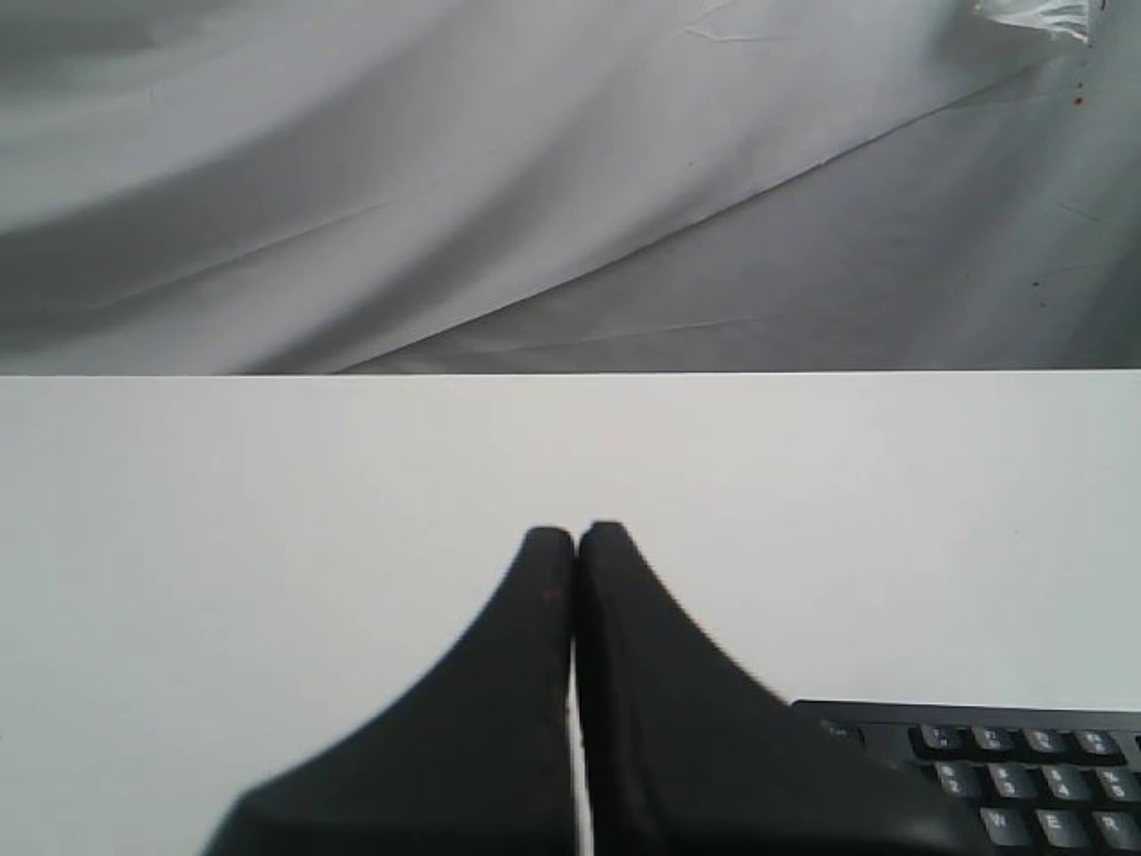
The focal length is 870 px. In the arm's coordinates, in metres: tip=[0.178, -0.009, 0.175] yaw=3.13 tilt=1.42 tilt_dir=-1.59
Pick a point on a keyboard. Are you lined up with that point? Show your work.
Keyboard: pixel (1018, 785)
Spot straight below the gripper: below the image
Error right in the image ≈ 0.152 m
Error up in the image ≈ 0.105 m
Image right, in the arm's axes = (cos(yaw), sin(yaw)) = (cos(3.13), sin(3.13)) = (-1.000, 0.012)
Image up, in the arm's axes = (-sin(yaw), cos(yaw)) = (-0.012, -1.000)
Move = error right * image right + error up * image up = 0.152 * (-1.000, 0.012) + 0.105 * (-0.012, -1.000) = (-0.153, -0.103) m
New position = tip + move = (0.178, -0.009) + (-0.153, -0.103) = (0.025, -0.112) m
Distance to move = sqrt((-0.153)^2 + (-0.103)^2) = 0.184 m
Lined up (within 0.02 m)? 0.184 >= 0.02, so no
